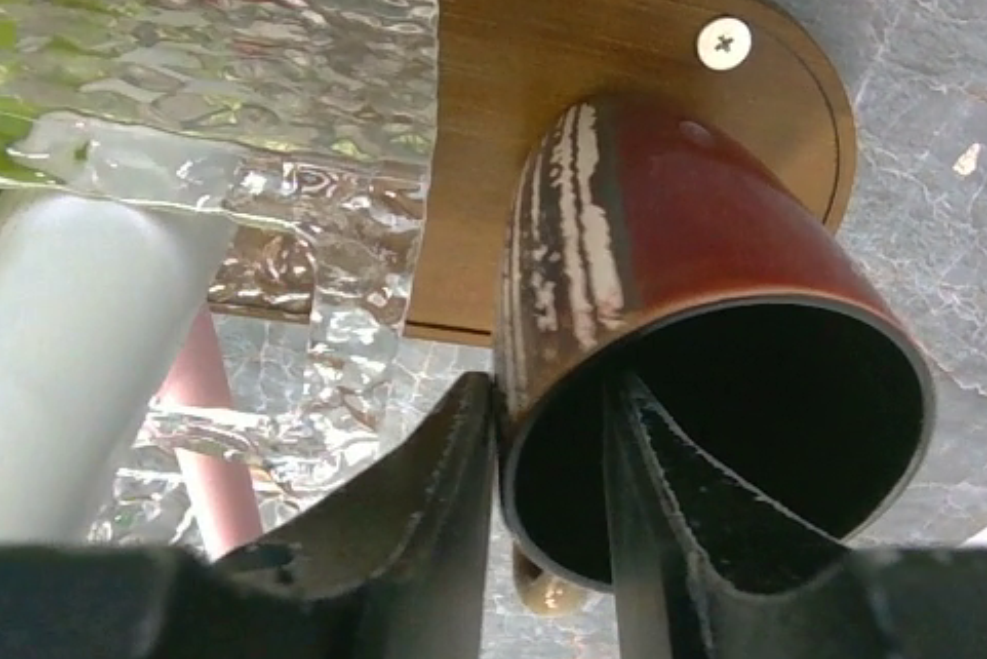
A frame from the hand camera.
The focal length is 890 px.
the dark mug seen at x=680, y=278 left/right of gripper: right
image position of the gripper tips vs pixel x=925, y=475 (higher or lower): higher
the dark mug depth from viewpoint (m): 0.117
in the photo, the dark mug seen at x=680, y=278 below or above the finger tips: above
